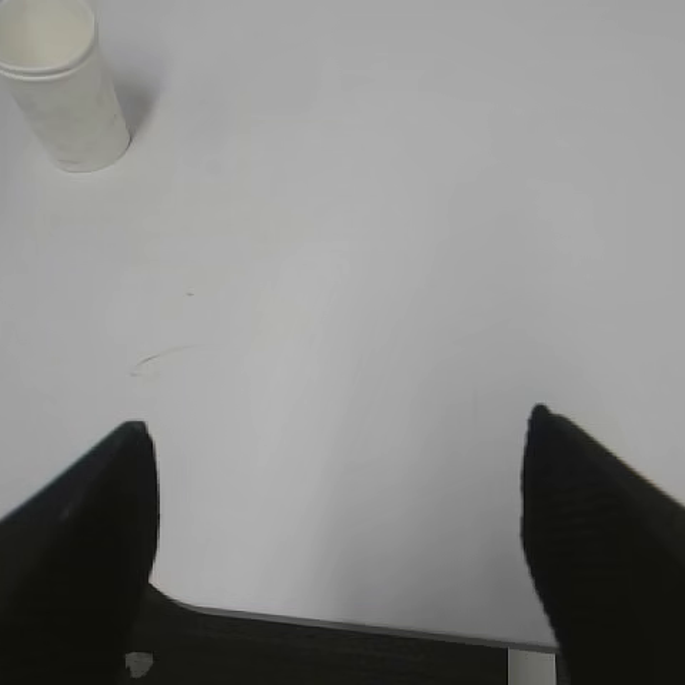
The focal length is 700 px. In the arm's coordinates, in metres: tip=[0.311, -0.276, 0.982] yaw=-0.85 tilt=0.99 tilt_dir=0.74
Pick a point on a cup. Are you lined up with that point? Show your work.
Cup: at (54, 84)
Where the gripper would land if lowered straight down: (346, 641)
Error right in the image ~ -0.157 m
Error up in the image ~ 0.277 m
Image right, in the arm's axes = (cos(yaw), sin(yaw)) = (cos(-0.85), sin(-0.85)) = (0.660, -0.751)
Image up, in the arm's axes = (-sin(yaw), cos(yaw)) = (0.751, 0.660)
Move = error right * image right + error up * image up = -0.157 * (0.660, -0.751) + 0.277 * (0.751, 0.660) = (0.104, 0.301) m
Target = tip + move = (0.311, -0.276) + (0.104, 0.301) = (0.415, 0.025) m
Distance to move = sqrt(0.104**2 + 0.301**2) = 0.318 m
Lined up (within 0.02 m)? 0.318 >= 0.02, so no
